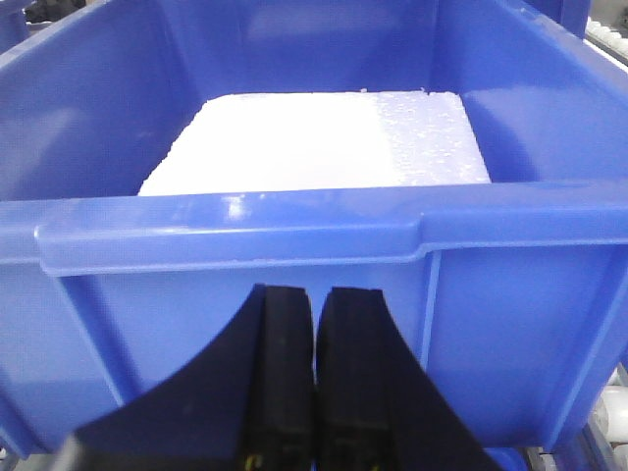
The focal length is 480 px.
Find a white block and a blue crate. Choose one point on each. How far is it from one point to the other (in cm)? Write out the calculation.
White block: pixel (345, 122), depth ≈ 41.4 cm
Blue crate: pixel (502, 279), depth ≈ 18.1 cm
Offset in the image plane ≈ 10.9 cm
Depth offset = 41.4 - 18.1 = 23.3 cm
Total distance = √(offset in the image plane² + depth offset²) = √(10.9² + 23.3²) = 25.7 cm
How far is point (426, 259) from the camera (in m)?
0.166
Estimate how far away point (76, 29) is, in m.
0.358
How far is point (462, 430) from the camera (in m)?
0.073
